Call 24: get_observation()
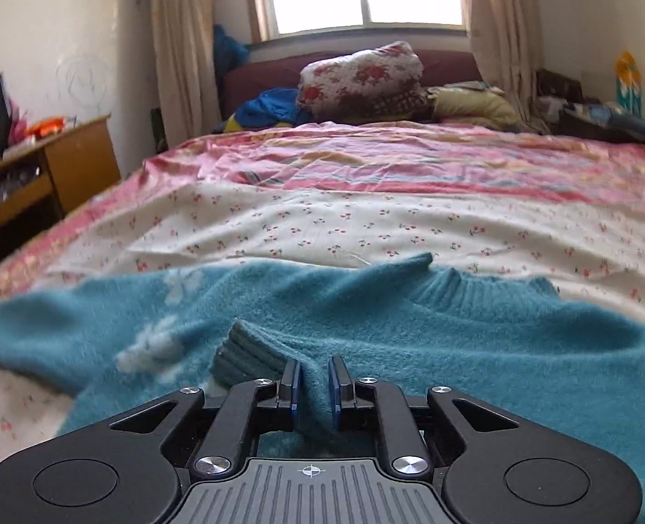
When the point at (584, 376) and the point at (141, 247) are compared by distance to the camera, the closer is the point at (584, 376).
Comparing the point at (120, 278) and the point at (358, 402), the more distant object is the point at (120, 278).
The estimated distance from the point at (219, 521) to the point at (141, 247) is 14.8 inches.
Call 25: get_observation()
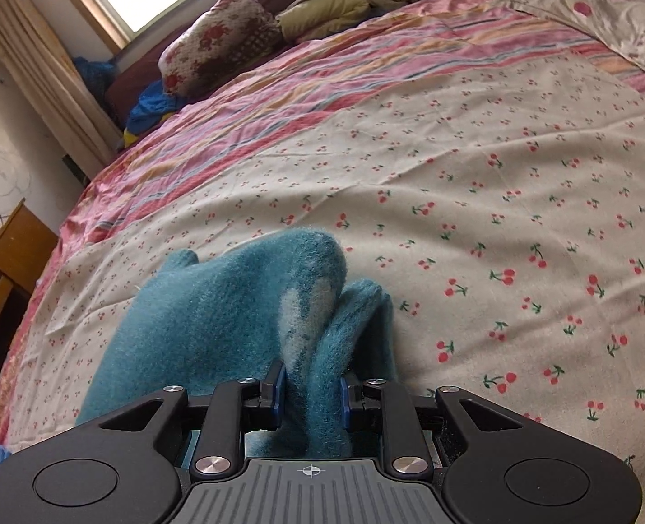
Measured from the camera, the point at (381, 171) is 12.9 inches away.
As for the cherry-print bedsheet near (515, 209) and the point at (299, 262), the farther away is the cherry-print bedsheet near (515, 209).
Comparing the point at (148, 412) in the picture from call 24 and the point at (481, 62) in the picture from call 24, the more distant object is the point at (481, 62) in the picture from call 24.
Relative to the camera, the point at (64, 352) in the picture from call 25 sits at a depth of 15.9 inches.
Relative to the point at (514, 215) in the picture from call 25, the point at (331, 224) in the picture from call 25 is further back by 3.6 inches.
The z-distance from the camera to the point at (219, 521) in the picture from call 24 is 1.5 inches.
